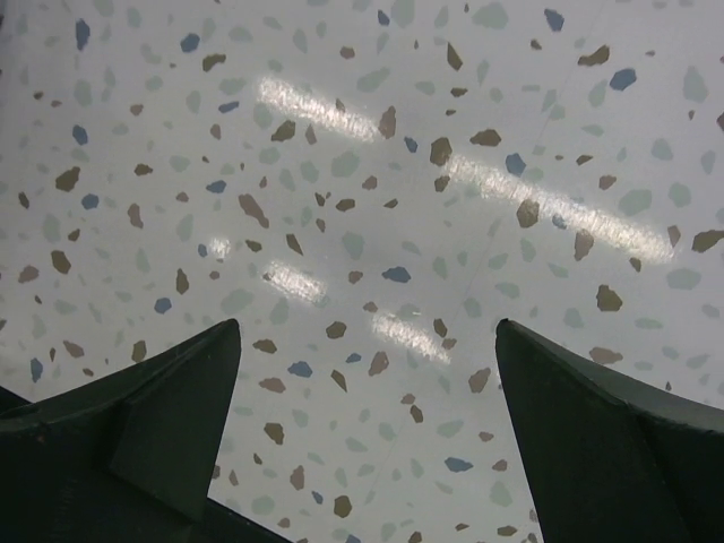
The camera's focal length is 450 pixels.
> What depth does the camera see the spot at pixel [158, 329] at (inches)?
13.8 inches
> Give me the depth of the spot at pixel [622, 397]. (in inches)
3.3 inches
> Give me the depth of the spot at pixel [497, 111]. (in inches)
11.4 inches
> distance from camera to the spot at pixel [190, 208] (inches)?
13.1 inches
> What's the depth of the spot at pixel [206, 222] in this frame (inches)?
13.1 inches
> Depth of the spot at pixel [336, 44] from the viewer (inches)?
11.8 inches
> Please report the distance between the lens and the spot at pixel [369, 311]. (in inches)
12.6 inches
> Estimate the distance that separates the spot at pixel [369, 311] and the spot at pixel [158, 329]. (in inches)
6.7 inches
